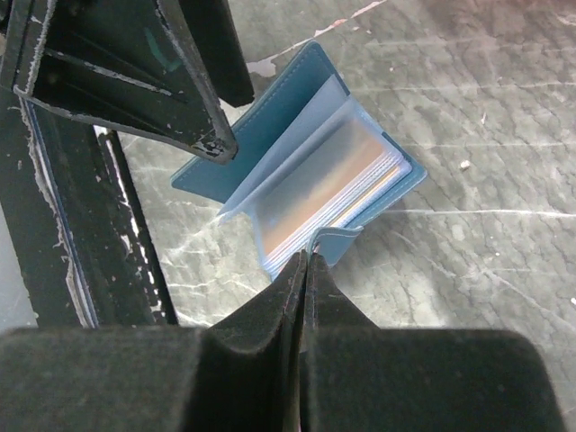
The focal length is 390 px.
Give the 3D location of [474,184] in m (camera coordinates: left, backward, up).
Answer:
(-0.111, -0.223, 0.018)

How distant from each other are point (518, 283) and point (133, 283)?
0.872 feet

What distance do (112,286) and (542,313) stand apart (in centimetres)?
29.7

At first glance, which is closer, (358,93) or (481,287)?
(481,287)

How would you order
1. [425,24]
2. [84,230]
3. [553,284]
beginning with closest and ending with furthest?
[553,284], [425,24], [84,230]

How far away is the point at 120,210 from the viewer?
309 millimetres

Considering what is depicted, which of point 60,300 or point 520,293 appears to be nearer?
point 520,293

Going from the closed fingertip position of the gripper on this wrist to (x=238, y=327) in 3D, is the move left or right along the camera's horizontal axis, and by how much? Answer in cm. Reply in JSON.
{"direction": "left", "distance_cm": 1.8}

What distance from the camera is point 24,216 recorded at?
1.102 feet

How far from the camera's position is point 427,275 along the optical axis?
0.233 meters

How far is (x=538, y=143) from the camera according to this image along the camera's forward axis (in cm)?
21.1

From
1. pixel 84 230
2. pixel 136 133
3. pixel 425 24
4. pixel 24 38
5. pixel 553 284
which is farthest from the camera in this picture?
pixel 84 230

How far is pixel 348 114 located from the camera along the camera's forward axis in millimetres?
185

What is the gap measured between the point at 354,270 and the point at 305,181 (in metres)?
0.080

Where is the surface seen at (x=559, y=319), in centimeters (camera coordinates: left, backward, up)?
(-15.4, -20.8, -5.9)

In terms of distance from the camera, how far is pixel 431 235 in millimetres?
232

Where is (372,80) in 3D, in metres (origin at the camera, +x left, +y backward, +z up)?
(-0.053, -0.243, 0.086)

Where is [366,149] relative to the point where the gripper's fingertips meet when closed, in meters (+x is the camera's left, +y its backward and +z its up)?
(-0.031, -0.038, 0.050)

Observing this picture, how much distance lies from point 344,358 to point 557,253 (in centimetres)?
23.1

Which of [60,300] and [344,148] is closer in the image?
[344,148]

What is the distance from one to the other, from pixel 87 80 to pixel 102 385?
0.153 meters

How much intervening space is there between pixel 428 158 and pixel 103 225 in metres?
0.246

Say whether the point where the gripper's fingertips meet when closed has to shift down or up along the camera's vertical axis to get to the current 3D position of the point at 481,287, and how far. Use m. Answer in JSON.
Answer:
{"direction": "down", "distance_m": 0.025}

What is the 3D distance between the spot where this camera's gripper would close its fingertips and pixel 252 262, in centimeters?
12.8

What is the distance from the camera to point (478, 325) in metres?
0.223

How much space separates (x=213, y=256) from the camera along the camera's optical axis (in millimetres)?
283

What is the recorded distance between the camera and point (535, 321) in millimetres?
212
